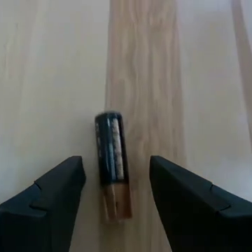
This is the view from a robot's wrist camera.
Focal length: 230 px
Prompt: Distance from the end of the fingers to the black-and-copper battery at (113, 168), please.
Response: approx. 0.4 inches

